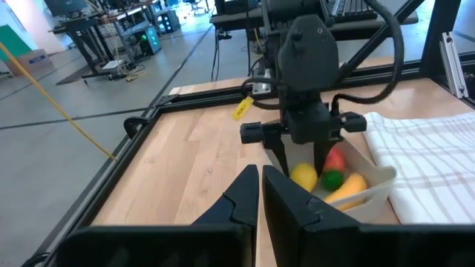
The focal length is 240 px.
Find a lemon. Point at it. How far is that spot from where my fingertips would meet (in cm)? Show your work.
Where the fingertips would meet: pixel (261, 177), depth ≈ 11.0 cm
Lemon: pixel (304, 175), depth ≈ 36.3 cm
Ahead = object depth − fingertip depth = 36.3 − 11.0 = 25.3 cm
Right of the fingertips ≈ 8.9 cm
Down from the fingertips ≈ 4.1 cm
Total distance = √(ahead² + right² + down²) = √(25.3² + 8.9² + 4.1²) = 27.1 cm
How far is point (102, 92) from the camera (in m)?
3.62
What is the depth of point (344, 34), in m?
0.86
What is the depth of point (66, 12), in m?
3.47
